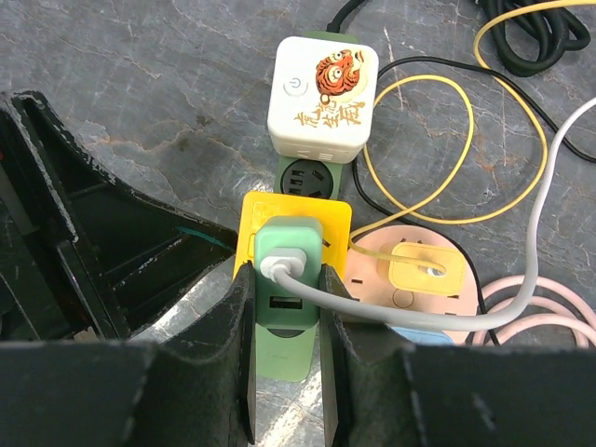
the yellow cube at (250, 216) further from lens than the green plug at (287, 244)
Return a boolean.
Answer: True
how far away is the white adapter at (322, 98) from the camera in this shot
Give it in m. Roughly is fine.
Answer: Roughly 0.20 metres.
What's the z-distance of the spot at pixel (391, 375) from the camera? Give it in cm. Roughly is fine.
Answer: Approximately 3 centimetres.
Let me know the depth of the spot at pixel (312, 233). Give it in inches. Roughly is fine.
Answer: Approximately 5 inches.
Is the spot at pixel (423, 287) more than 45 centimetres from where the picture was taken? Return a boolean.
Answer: False
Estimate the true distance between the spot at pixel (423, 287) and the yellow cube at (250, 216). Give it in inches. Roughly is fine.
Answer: ~4 inches
